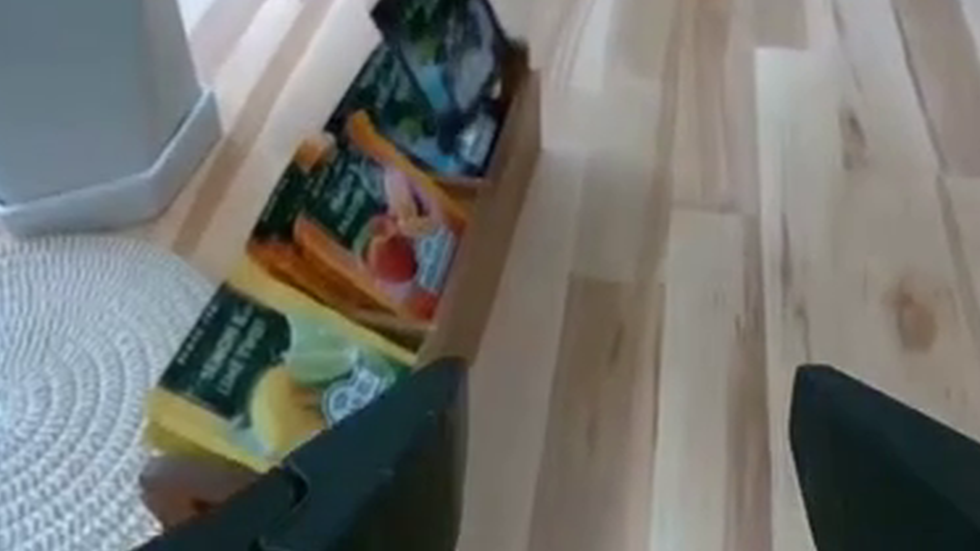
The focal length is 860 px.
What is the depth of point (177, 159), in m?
0.419
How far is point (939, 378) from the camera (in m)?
0.352
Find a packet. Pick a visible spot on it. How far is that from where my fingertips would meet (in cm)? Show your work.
Where the fingertips would meet: at (648, 406), depth: about 11.0 cm
Packet: at (280, 367), depth: about 28.2 cm
Ahead = object depth - fingertip depth = 28.2 - 11.0 = 17.2 cm
Right of the fingertips: about -10.6 cm
Down from the fingertips: about 1.7 cm
Straight-line distance = sqrt(ahead^2 + right^2 + down^2) = sqrt(17.2^2 + (-10.6)^2 + 1.7^2) = 20.3 cm
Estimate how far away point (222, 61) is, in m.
0.503
